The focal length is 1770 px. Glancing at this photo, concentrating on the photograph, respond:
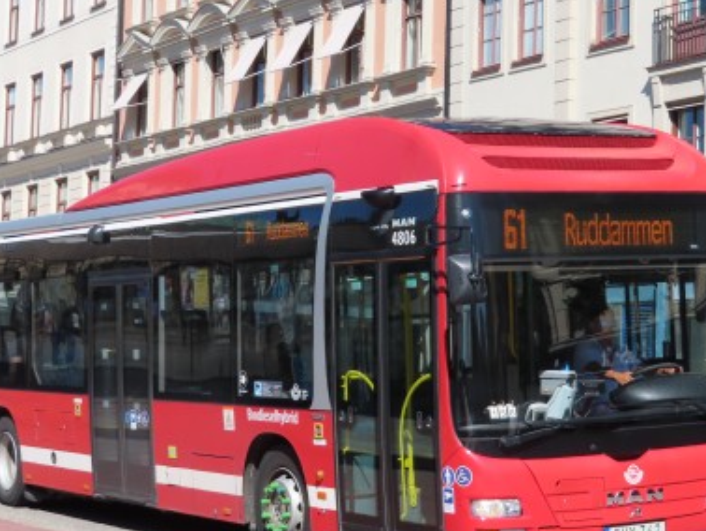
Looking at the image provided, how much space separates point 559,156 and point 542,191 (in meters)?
0.41

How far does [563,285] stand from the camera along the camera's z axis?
11488 millimetres

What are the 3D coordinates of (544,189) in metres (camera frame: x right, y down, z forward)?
(1.26, -0.50, 11.65)

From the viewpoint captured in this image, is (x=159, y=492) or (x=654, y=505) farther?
(x=159, y=492)

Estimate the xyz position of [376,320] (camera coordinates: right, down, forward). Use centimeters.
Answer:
(16, 38, 1210)

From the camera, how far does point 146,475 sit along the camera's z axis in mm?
15500

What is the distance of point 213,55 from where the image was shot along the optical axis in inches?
1788

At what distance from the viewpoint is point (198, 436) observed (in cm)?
1452

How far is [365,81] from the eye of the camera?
38410 millimetres

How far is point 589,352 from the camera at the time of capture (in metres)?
11.4

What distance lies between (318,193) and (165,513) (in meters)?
6.50

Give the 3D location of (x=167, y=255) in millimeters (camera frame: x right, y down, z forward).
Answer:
(-1599, -89, 15204)

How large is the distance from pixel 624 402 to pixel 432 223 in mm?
1712

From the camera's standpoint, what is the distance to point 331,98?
39695 mm

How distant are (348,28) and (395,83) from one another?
2029 mm

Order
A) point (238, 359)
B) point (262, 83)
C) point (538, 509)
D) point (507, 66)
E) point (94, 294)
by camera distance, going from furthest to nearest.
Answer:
point (262, 83)
point (507, 66)
point (94, 294)
point (238, 359)
point (538, 509)

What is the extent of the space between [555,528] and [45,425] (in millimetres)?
7793

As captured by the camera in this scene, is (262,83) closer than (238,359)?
No

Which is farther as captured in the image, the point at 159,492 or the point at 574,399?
the point at 159,492

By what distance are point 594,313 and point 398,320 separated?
1308mm

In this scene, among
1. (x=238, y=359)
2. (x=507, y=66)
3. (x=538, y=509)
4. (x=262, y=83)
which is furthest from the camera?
(x=262, y=83)

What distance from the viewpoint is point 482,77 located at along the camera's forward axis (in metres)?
35.8

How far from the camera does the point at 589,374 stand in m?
11.4
